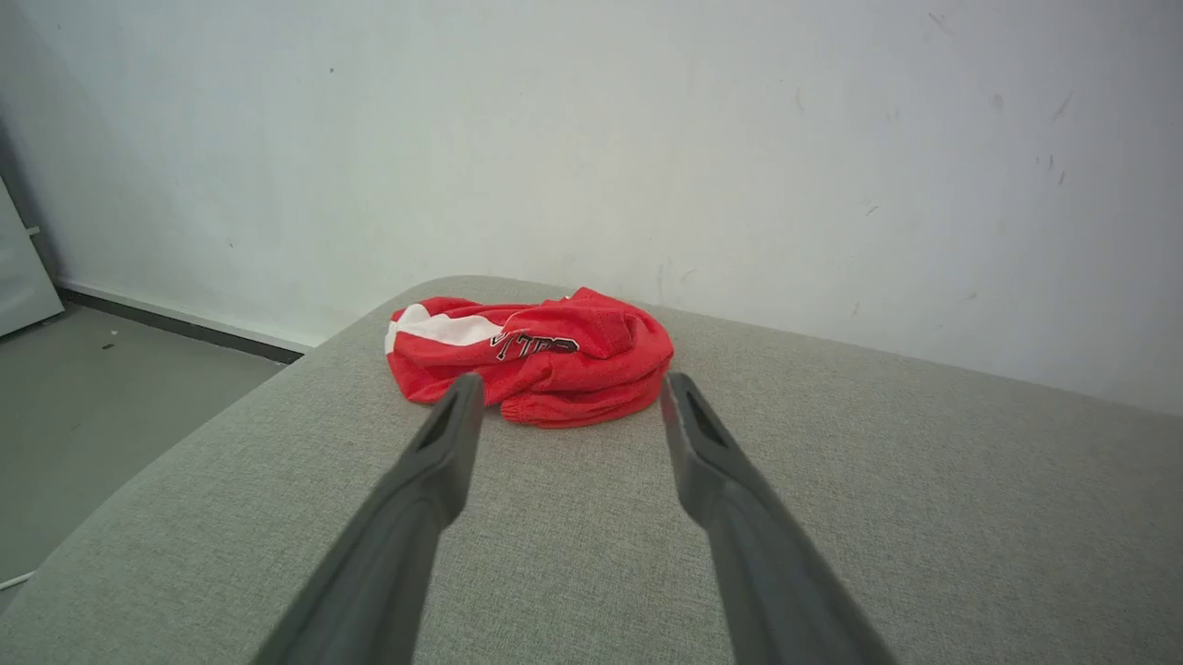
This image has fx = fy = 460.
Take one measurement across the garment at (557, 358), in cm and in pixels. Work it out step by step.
Physical size: about 20.9 cm
Opposite edges: (391, 369), (672, 351)
Apparent size = sqrt((672 - 391)^2 + (369 - 351)^2) = 282 px
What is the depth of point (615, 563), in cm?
23.5
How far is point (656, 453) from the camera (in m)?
0.298
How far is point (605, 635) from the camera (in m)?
0.209
